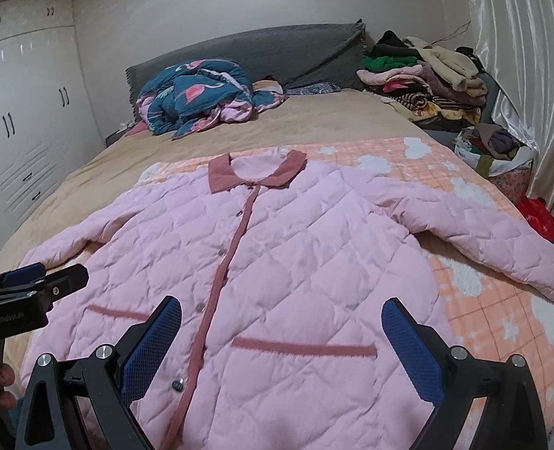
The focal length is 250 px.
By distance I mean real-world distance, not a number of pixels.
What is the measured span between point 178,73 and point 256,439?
69.42 inches

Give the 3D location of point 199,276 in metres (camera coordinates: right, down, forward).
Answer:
(-0.102, 0.068, 0.311)

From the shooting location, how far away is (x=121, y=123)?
2.179 metres

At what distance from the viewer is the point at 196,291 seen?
292mm

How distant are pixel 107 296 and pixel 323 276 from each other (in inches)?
12.28

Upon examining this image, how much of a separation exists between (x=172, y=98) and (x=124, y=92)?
141.4cm

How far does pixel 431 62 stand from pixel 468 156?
0.703 metres

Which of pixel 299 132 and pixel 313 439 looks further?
pixel 299 132

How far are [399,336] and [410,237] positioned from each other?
266mm

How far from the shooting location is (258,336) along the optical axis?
23.1 centimetres

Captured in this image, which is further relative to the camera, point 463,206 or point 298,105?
point 298,105

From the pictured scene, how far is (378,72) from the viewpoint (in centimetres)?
142.7

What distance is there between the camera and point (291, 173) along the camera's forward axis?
51.2 centimetres

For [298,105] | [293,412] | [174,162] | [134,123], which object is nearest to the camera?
[293,412]

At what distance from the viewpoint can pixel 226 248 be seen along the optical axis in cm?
35.6

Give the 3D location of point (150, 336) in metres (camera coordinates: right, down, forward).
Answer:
(-0.049, 0.043, 0.080)

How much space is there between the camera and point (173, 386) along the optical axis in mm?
194

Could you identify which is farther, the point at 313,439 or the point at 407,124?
the point at 407,124

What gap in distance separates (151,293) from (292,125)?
866mm

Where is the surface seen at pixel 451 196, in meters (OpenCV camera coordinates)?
(0.313, -0.053, 0.362)

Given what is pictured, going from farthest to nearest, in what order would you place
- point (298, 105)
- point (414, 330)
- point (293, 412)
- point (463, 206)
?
point (298, 105) > point (463, 206) > point (293, 412) > point (414, 330)

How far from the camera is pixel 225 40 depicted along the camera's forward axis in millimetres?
1656

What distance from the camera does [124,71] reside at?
6.016 ft
